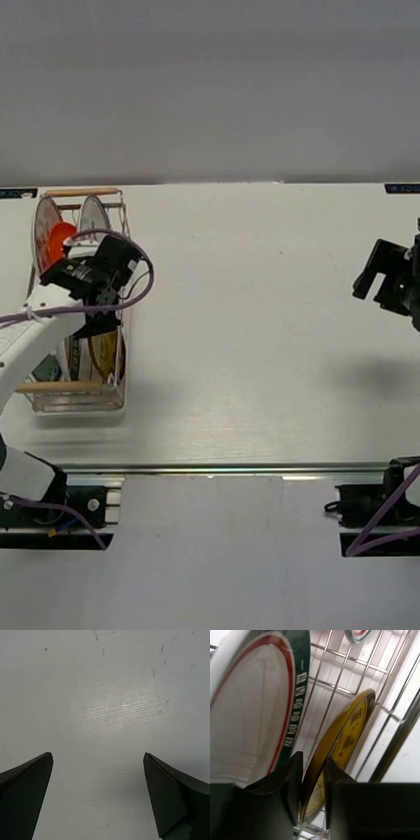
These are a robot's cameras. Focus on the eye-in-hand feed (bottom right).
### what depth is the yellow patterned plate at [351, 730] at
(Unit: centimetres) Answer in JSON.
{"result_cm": 22.3}

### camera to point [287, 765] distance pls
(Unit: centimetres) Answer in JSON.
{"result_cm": 10.9}

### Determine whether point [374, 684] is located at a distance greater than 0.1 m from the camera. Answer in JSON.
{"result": true}

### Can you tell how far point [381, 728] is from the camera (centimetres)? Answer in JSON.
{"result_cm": 25.4}

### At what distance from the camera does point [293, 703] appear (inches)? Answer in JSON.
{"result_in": 8.3}

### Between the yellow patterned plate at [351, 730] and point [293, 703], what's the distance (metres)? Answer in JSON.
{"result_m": 0.081}

